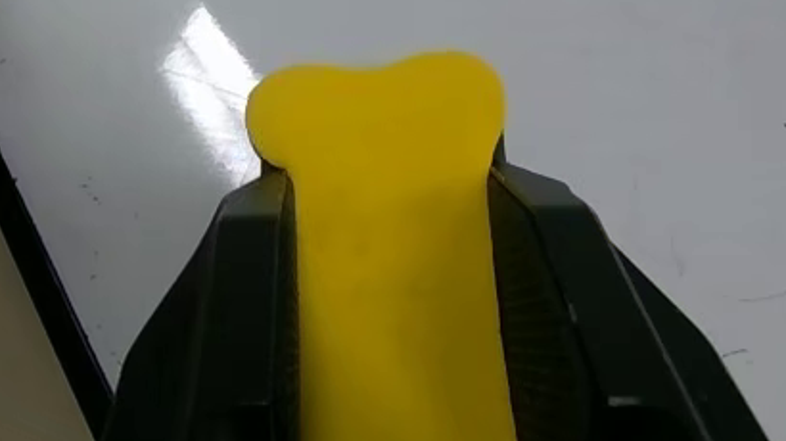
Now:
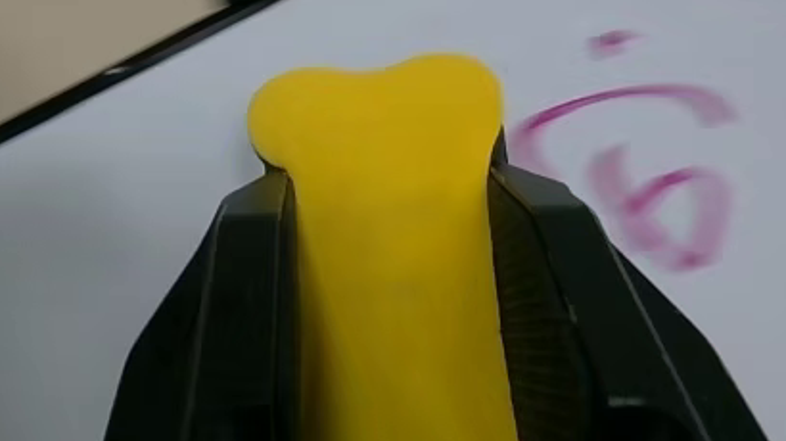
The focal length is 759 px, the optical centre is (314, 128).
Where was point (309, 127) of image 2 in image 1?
moved
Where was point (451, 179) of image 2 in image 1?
moved
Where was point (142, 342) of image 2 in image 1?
on the gripper
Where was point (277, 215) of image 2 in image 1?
on the gripper
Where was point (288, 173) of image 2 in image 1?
on the gripper
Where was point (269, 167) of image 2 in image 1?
on the gripper
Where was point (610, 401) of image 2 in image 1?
on the gripper
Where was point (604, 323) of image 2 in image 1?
on the gripper
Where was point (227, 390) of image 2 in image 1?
on the gripper
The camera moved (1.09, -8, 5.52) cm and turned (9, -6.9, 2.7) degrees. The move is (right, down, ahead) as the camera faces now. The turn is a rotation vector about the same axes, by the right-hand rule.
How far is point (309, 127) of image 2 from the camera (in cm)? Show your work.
Same point in image 1: it moved, so can't triangulate
Estimated depth: about 11.1 cm
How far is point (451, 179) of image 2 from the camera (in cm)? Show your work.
Same point in image 1: it moved, so can't triangulate
Estimated depth: about 10.3 cm
